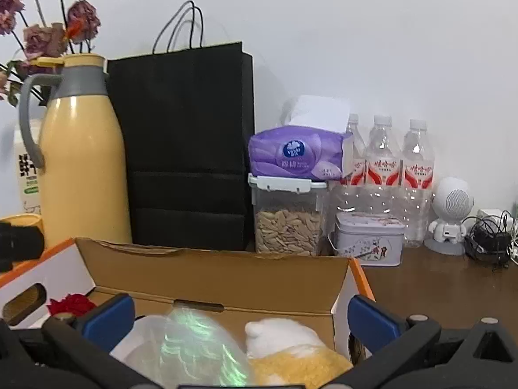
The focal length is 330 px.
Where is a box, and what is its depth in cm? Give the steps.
Position in the image: (289, 206)
Edge pixels: (254, 213), (323, 218)
Apparent size = √((323 - 254)² + (218 - 213)²) = 69 px
Physical size ≈ 10.4 cm
Depth = focal length · physical size / apparent size = 330 · 10.4 / 69 = 49.7 cm
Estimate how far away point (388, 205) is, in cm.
52.2
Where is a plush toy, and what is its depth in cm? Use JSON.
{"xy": [284, 351], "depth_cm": 19.6}
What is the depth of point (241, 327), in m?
0.322
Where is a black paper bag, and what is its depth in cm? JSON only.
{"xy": [183, 106], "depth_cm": 48.6}
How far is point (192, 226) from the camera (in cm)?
52.6
